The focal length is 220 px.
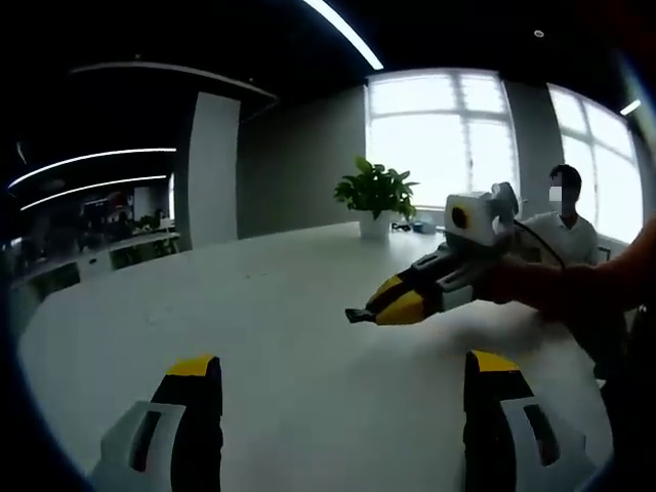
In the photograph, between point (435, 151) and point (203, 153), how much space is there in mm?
2696

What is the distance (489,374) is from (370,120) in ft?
9.413

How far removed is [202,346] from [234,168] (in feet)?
9.425

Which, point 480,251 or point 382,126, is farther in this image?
point 382,126

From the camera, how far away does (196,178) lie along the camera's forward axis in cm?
201.4

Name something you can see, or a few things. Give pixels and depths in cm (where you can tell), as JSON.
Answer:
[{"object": "white worktop", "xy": [255, 308], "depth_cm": 31.0}, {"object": "white pot", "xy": [375, 227], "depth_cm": 93.5}, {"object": "white shirt", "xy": [566, 231]}]

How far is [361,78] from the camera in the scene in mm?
2111

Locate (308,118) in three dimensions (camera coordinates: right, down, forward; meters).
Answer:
(-0.405, -1.897, 2.515)

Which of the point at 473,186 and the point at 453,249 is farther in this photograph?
the point at 473,186

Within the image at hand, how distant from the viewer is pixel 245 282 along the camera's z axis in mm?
416

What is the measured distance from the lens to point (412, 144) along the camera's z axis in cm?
214.8

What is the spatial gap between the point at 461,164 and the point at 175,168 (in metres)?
3.440

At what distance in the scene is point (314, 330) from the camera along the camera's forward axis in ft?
0.850

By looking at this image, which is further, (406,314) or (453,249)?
(453,249)

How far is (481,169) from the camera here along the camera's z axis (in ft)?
5.929

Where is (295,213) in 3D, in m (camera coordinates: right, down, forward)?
(-0.563, -0.582, 2.843)

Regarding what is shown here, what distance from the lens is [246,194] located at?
317.9 cm

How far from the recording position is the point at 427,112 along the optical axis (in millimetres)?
1945
